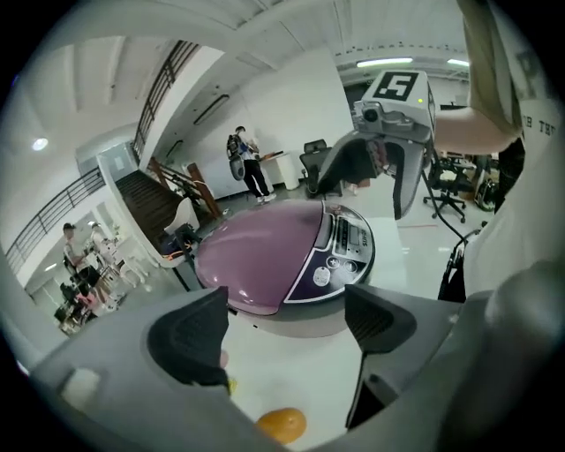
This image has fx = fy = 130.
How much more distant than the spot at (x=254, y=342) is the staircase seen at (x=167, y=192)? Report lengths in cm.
The staircase seen at (x=167, y=192) is farther by 262.5 centimeters.
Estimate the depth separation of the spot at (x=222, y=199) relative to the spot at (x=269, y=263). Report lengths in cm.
The gap is 393.9 centimeters.
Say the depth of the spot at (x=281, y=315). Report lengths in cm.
The spot at (x=281, y=315) sits about 12.7 centimeters away.
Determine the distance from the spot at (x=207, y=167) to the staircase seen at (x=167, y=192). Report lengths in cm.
Straight line: 135.9 centimeters.
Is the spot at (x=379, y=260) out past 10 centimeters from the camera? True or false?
true
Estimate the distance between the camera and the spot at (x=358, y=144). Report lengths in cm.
It's roughly 15.7 centimeters from the lens.
